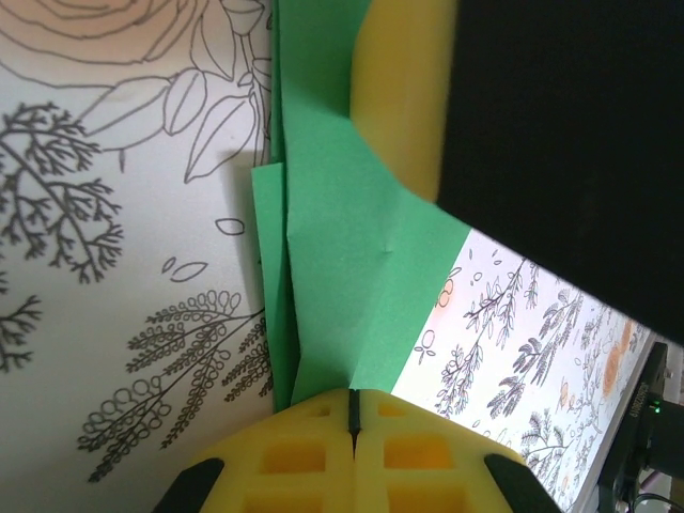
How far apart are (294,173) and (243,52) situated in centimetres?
2.2

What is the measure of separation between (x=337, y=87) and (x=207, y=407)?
2.48 inches

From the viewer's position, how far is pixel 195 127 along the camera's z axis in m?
0.065

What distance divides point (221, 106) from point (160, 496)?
0.214 ft

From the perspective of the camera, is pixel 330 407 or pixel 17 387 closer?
pixel 17 387

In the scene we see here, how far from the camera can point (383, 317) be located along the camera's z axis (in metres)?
0.102

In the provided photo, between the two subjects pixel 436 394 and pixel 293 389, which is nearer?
pixel 293 389

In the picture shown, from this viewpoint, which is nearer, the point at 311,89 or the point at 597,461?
the point at 311,89

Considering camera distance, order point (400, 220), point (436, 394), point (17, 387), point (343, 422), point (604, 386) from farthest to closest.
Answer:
point (604, 386)
point (436, 394)
point (400, 220)
point (343, 422)
point (17, 387)

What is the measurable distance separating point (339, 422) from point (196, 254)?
1.50 inches

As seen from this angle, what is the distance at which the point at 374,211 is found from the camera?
0.291ft

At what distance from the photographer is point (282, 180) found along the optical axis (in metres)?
0.076

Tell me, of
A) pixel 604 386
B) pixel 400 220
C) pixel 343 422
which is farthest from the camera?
pixel 604 386

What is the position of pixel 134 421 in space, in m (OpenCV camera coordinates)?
(-0.033, 0.025, 0.064)

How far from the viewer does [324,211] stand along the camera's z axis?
80 millimetres

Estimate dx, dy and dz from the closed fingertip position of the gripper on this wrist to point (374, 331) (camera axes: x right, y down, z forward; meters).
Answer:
(0.005, -0.016, 0.007)

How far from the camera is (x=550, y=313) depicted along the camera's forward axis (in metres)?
0.192

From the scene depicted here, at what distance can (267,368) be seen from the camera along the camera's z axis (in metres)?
0.081

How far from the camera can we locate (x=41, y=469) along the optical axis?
56 millimetres

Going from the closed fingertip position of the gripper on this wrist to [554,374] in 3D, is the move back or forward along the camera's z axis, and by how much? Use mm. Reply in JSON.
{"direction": "forward", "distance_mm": 113}

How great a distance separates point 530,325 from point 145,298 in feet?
0.520

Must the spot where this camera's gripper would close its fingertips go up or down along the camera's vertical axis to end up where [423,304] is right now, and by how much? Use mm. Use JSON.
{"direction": "up", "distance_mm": 22}

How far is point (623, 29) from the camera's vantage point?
0.034m

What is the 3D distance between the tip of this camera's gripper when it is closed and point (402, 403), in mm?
17

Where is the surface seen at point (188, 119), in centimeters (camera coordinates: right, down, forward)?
(-2.4, -2.1, 6.4)

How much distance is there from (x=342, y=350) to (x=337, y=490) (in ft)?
0.122

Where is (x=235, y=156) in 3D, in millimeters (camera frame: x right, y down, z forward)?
(-19, -17, 70)
